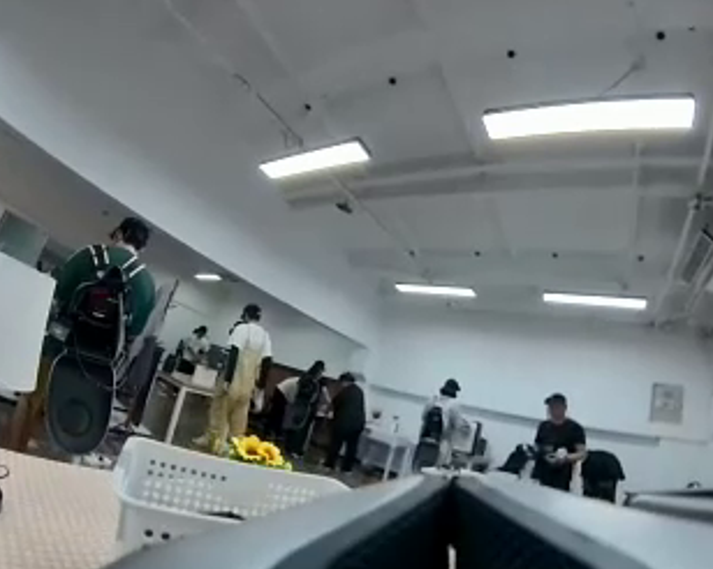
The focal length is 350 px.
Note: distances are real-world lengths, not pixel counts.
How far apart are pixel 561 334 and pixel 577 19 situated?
13.097 ft

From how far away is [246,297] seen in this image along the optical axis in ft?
21.390

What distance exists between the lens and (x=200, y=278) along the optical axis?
20.971ft

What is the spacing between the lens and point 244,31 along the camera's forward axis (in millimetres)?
2712

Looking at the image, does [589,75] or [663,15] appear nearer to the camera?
[663,15]

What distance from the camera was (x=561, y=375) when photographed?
4.162 m

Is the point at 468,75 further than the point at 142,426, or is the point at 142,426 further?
the point at 142,426

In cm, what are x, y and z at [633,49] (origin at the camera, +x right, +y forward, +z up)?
(171.2, 159.2, 161.2)

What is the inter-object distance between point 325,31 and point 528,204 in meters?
2.462

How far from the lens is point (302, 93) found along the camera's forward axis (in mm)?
3188

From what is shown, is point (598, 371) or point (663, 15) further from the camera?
point (598, 371)

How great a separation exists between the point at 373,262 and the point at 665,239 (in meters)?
3.931

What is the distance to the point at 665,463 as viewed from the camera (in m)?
3.010

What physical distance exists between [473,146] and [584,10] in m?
1.526

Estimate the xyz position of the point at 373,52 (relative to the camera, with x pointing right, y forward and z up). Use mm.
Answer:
(68, 2531, 1852)

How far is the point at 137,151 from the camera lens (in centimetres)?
322.0

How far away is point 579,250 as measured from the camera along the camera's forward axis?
349.7 centimetres

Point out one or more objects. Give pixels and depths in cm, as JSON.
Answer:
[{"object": "basket", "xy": [193, 489], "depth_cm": 49.7}]
